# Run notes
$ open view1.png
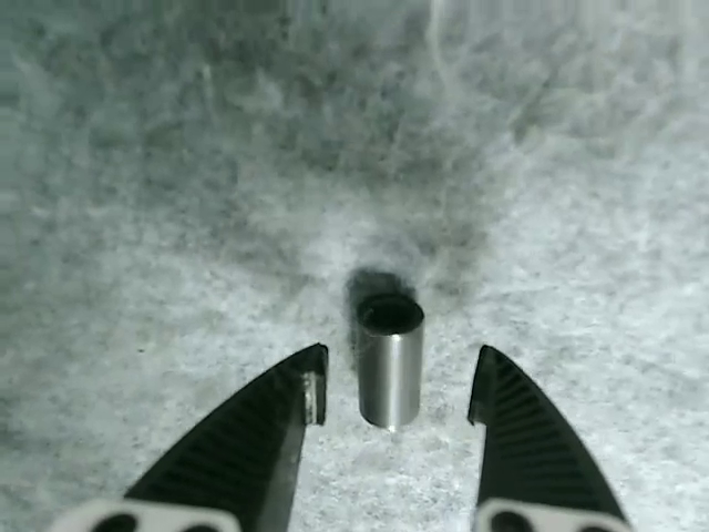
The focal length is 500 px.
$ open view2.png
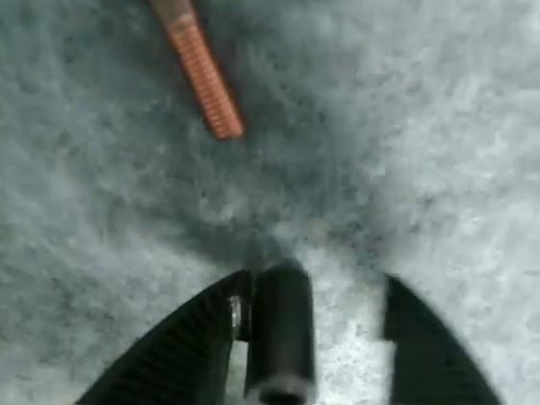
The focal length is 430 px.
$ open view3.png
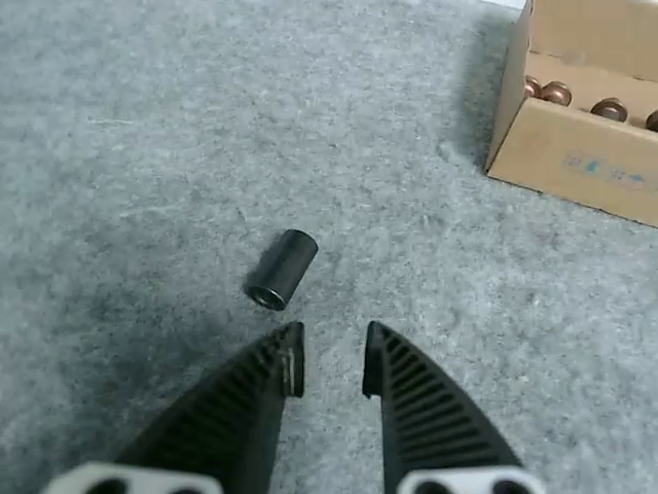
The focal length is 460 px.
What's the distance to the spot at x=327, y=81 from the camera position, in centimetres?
30.0 centimeters
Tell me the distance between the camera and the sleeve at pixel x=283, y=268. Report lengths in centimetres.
19.7 centimeters
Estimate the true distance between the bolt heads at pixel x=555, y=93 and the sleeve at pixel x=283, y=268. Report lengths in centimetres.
21.1 centimeters
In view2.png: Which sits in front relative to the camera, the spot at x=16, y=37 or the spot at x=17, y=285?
The spot at x=16, y=37
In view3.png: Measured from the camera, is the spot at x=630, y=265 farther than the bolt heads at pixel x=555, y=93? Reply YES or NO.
NO
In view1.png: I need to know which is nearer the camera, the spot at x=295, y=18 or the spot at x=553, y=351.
The spot at x=295, y=18
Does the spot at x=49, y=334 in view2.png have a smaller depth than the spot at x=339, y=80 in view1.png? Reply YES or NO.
NO
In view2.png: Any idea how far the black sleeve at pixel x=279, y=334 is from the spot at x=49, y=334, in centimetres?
7.8 centimeters
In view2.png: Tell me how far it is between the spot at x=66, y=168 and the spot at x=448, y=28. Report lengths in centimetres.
10.2 centimeters
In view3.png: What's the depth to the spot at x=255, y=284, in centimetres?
19.3 centimeters
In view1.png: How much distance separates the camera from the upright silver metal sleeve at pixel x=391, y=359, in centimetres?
12.6 centimeters
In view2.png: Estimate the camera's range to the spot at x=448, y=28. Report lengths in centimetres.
10.2 centimeters
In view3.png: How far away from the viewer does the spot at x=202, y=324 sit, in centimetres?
19.2 centimeters
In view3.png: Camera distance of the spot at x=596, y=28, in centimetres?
31.9 centimeters
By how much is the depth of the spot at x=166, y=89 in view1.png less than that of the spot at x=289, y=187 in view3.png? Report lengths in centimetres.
12.3 centimeters
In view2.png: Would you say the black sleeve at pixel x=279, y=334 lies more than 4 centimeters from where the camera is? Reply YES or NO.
YES
